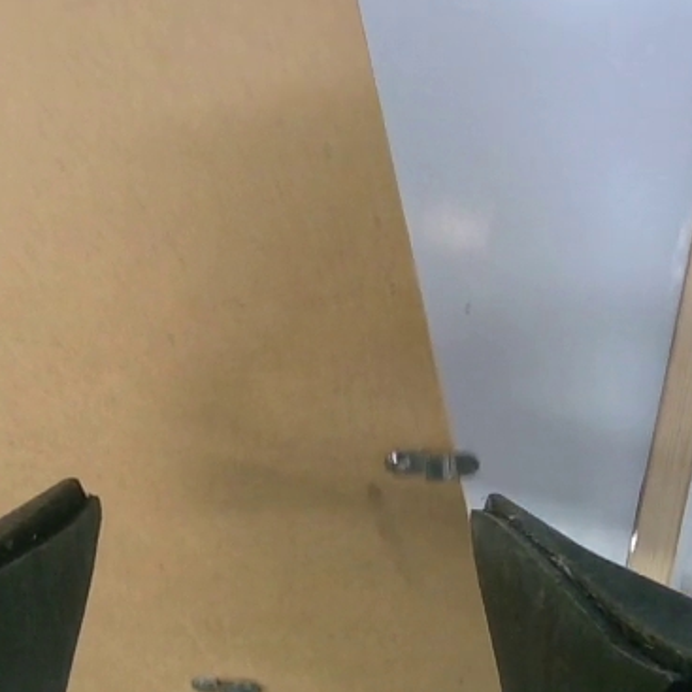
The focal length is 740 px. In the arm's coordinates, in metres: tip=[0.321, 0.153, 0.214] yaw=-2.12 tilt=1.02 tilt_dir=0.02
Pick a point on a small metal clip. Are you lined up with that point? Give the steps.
Small metal clip: pixel (440, 466)
Spot straight below the gripper: (398, 485)
Error right in the picture ≈ 0.010 m
Error up in the picture ≈ 0.005 m
Picture right, in the arm's axes = (cos(yaw), sin(yaw)) = (cos(-2.12), sin(-2.12)) = (-0.522, -0.853)
Picture up, in the arm's axes = (-sin(yaw), cos(yaw)) = (0.853, -0.522)
Move = error right · picture right + error up · picture up = 0.010 · (-0.522, -0.853) + 0.005 · (0.853, -0.522) = (-0.001, -0.011) m
New position = tip + move = (0.321, 0.153) + (-0.001, -0.011) = (0.320, 0.142) m
Distance to move = √((-0.001)² + (-0.011)²) = 0.011 m
Lined up (within 0.02 m)? 0.011 < 0.02, so yes
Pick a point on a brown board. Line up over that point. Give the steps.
Brown board: pixel (53, 219)
Spot straight below the gripper: (398, 485)
Error right in the picture ≈ -0.053 m
Error up in the picture ≈ 0.064 m
Picture right, in the arm's axes = (cos(yaw), sin(yaw)) = (cos(-2.12), sin(-2.12)) = (-0.522, -0.853)
Picture up, in the arm's axes = (-sin(yaw), cos(yaw)) = (0.853, -0.522)
Move = error right · picture right + error up · picture up = -0.053 · (-0.522, -0.853) + 0.064 · (0.853, -0.522) = (0.082, 0.012) m
New position = tip + move = (0.321, 0.153) + (0.082, 0.012) = (0.403, 0.165) m
Distance to move = √(0.082² + 0.012²) = 0.083 m
Lined up before moving (within 0.02 m)? 0.083 ≥ 0.02, so no
